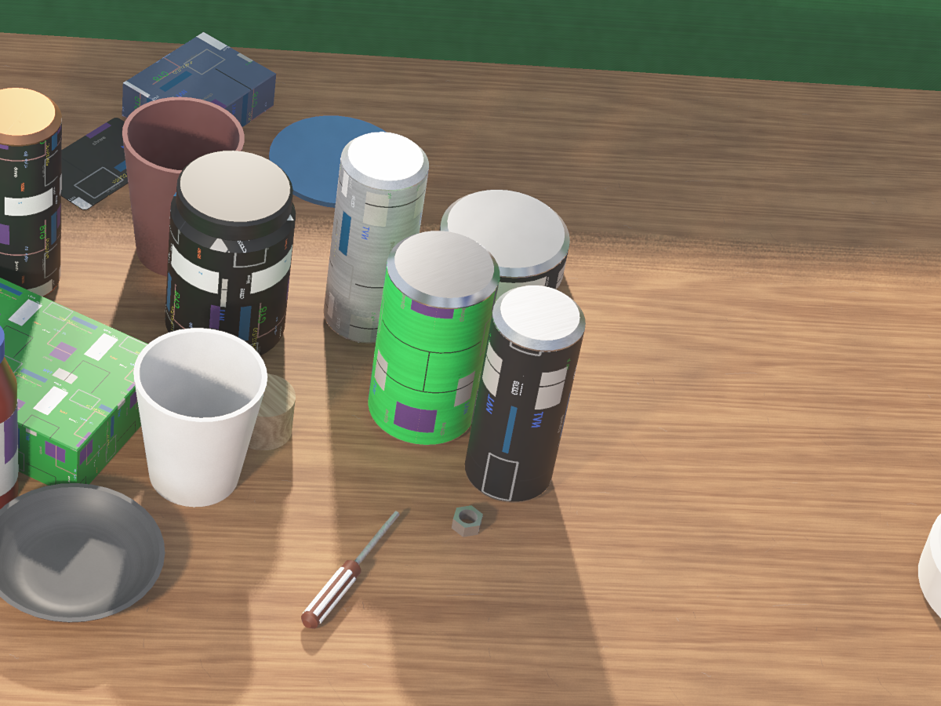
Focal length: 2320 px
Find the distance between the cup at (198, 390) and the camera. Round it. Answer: 1.4 m.
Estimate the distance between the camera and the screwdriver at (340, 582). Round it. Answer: 1.3 m.
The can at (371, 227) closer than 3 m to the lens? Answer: Yes.
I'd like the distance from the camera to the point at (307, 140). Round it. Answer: 1.6 m.
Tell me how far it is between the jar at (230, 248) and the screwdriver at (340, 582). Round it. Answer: 0.2 m.
